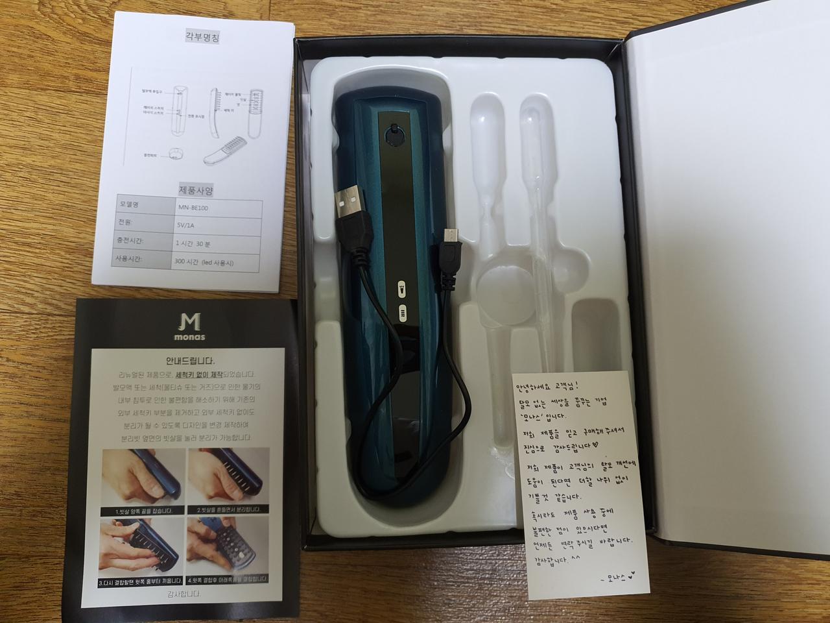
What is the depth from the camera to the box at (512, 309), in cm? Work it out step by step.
Edge pixels: (474, 35), (474, 545)
Actual size parallel to the image plane ≈ 23.5 cm
Size in the image = 545 - 35 = 510 px
Focal length ≈ 620 px
Distance from the camera = focal length × actual size / size in the image = 620 × 23.5 / 510 = 28.6 cm
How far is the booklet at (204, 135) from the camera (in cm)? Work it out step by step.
Edge pixels: (192, 15), (192, 290)
Actual size parallel to the image plane ≈ 13.5 cm
Size in the image = 290 - 15 = 275 px
Distance from the camera = focal length × actual size / size in the image = 620 × 13.5 / 275 = 30.4 cm
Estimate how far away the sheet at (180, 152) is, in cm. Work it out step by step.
Edge pixels: (192, 15), (192, 290)
Actual size parallel to the image plane ≈ 13.5 cm
Size in the image = 290 - 15 = 275 px
Distance from the camera = focal length × actual size / size in the image = 620 × 13.5 / 275 = 30.4 cm
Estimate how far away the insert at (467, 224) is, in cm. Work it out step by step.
Edge pixels: (476, 57), (476, 535)
Actual size parallel to the image plane ≈ 22.2 cm
Size in the image = 535 - 57 = 478 px
Distance from the camera = focal length × actual size / size in the image = 620 × 22.2 / 478 = 28.8 cm
